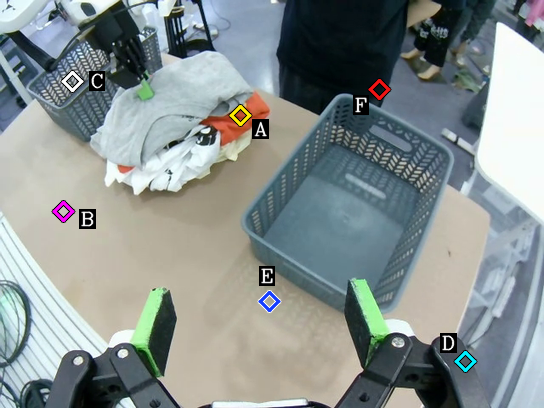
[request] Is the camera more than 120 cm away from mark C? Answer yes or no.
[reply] no
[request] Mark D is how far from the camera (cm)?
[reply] 7.8 cm
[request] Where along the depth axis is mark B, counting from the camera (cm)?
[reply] 52.8 cm
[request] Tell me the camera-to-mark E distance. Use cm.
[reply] 46.5 cm
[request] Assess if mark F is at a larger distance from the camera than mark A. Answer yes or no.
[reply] yes
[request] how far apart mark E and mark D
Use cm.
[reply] 40.3 cm
